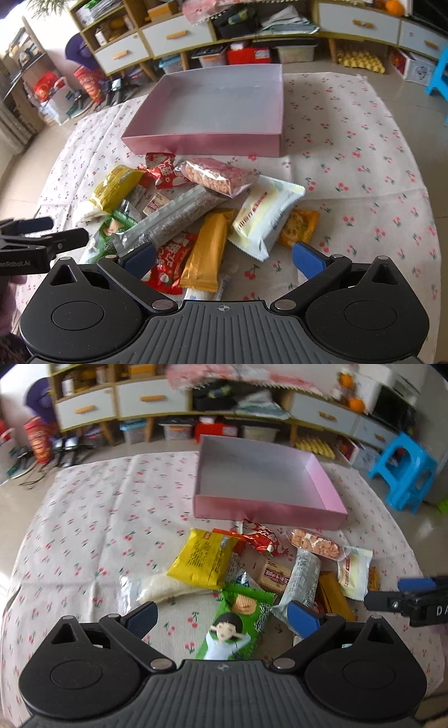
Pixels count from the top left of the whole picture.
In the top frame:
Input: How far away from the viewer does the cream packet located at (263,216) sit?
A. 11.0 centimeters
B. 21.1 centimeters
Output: B
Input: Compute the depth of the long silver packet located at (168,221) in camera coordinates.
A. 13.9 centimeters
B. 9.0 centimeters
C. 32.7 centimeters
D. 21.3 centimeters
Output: D
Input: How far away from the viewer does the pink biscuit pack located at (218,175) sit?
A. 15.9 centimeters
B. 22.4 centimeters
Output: B
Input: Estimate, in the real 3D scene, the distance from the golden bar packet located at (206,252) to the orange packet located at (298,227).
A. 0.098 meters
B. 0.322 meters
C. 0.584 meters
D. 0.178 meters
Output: A
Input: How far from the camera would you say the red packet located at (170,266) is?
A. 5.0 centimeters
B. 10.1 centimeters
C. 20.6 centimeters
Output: C
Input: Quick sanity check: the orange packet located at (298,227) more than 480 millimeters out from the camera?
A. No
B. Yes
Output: A
